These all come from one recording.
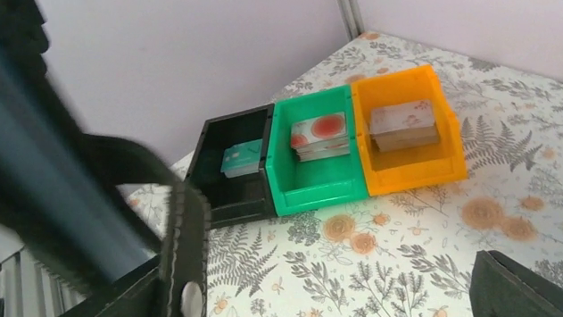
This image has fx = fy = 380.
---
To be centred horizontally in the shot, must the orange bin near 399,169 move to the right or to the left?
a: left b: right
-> a
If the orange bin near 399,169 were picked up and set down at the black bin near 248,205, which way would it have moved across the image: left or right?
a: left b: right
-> a
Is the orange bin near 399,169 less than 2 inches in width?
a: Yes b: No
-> b
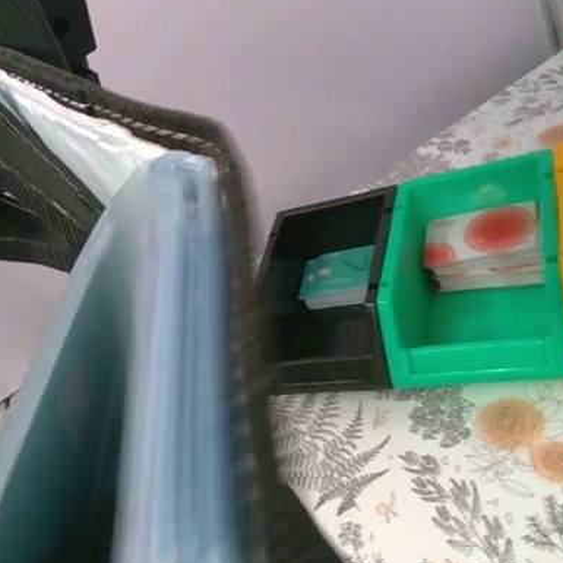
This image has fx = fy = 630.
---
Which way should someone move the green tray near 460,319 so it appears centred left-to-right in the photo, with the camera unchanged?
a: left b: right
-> a
